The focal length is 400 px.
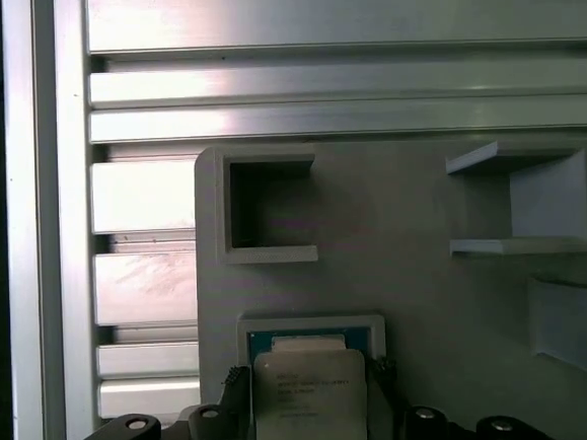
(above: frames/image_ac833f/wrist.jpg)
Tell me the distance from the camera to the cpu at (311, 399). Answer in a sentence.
Looking through the camera, the cpu at (311, 399) is about 15.1 cm away.
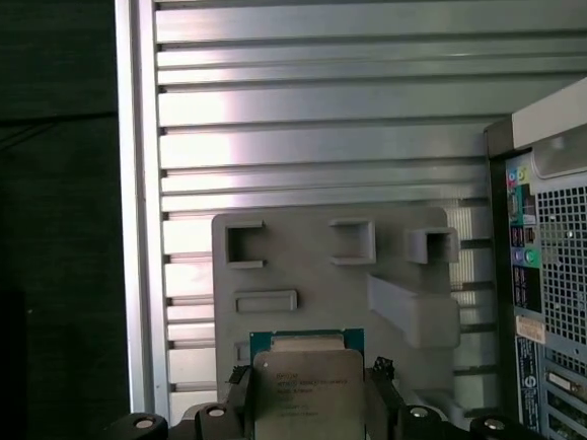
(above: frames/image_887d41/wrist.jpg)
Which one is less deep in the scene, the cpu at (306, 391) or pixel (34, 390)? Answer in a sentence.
Of the two, the cpu at (306, 391) and pixel (34, 390), the one nearest the camera is the cpu at (306, 391).
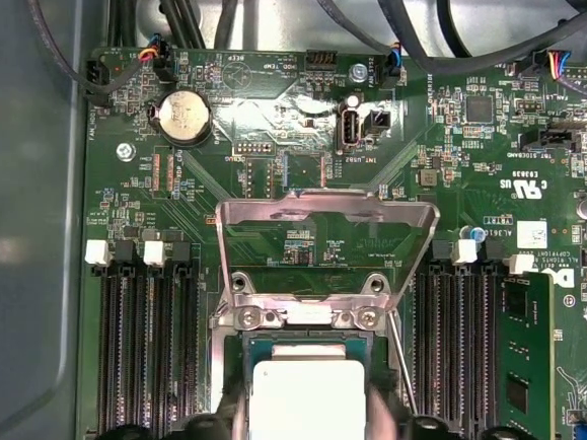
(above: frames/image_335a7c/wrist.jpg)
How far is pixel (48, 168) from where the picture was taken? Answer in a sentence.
In camera coordinates, pixel (48, 168) has a depth of 13.9 cm.
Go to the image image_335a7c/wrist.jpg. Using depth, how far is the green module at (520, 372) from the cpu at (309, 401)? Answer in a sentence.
The Euclidean distance from the green module at (520, 372) to the cpu at (309, 401) measures 7.8 cm.
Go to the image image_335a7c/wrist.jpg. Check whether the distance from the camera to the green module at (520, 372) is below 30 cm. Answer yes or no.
yes
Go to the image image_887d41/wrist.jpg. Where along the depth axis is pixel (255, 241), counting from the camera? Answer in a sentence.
The depth of pixel (255, 241) is 36.8 cm.
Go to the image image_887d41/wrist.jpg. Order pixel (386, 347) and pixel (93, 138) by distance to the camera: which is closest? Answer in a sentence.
Pixel (386, 347) and pixel (93, 138) differ in depth, and the closer of them is pixel (386, 347).
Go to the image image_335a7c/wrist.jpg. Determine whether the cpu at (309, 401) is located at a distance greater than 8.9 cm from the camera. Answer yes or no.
yes
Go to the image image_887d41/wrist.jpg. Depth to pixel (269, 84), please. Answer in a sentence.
The estimated depth of pixel (269, 84) from the camera is 37.9 cm.
